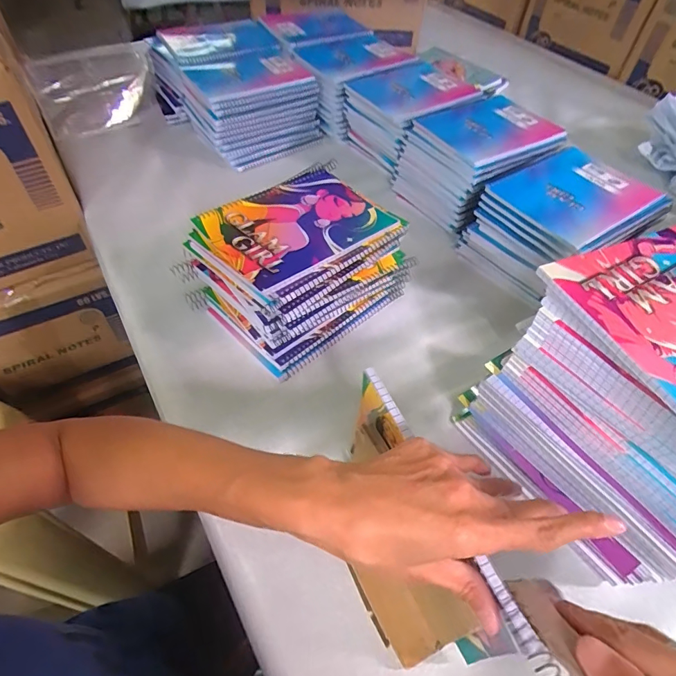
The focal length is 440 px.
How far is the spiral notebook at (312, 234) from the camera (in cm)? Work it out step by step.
Opposite edges: (191, 220), (405, 229)
Actual span ≈ 25.4 cm
Span in the image = sqrt((405 - 191)^2 + (229 - 220)^2) = 214 px
Distance = focal length * actual span / span in the image = 440 * 25.4 / 214 = 52.2 cm
